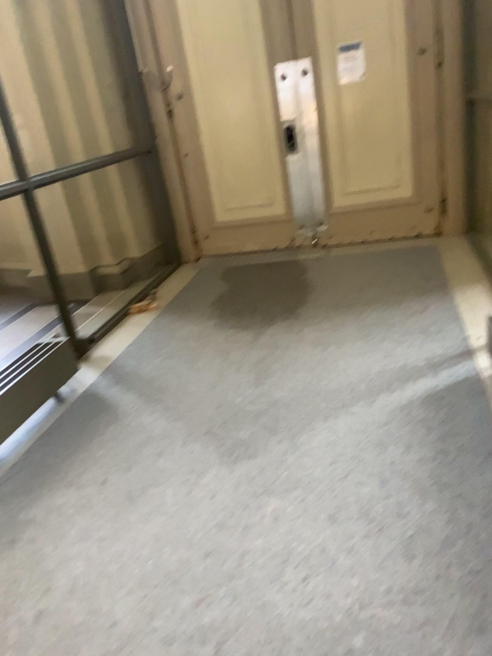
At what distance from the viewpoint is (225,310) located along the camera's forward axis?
13.1 feet

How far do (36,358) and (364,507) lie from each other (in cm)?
185

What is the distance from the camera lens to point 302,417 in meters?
2.53

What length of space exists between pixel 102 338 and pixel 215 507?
214cm

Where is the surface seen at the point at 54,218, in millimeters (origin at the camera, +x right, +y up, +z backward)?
(-1653, 927, -4645)

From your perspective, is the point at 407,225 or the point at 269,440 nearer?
the point at 269,440

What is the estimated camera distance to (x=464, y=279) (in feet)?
12.3

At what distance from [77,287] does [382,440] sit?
139 inches

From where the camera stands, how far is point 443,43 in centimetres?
430

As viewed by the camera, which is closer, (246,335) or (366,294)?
(246,335)

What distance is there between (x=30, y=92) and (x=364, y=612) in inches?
167

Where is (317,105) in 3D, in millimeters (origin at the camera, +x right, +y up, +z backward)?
(619, 1931, -4742)

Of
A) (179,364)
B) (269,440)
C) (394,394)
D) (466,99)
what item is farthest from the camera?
(466,99)

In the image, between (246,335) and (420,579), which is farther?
(246,335)

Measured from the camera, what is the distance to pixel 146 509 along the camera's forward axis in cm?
209

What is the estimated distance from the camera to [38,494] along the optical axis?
7.53 feet

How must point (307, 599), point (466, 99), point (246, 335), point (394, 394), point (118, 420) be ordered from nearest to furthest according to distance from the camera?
point (307, 599) < point (394, 394) < point (118, 420) < point (246, 335) < point (466, 99)

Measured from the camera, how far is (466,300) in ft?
11.2

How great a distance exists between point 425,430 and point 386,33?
348 cm

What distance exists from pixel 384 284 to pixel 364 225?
1.18m

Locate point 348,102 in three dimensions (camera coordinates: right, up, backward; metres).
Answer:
(0.86, 1.90, -4.61)

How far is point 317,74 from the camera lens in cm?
464

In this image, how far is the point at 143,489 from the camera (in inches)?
86.9
